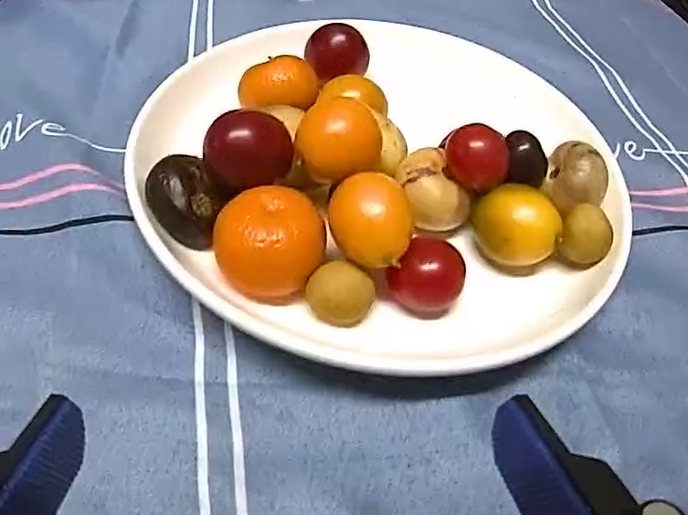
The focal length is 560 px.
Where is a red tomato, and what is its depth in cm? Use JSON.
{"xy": [425, 281], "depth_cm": 22.3}
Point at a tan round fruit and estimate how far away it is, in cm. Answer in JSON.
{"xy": [339, 289], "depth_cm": 21.8}
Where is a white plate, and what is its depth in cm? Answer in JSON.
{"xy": [440, 79], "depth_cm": 34.5}
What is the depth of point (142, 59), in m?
0.37
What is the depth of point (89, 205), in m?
0.27
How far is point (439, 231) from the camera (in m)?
0.27
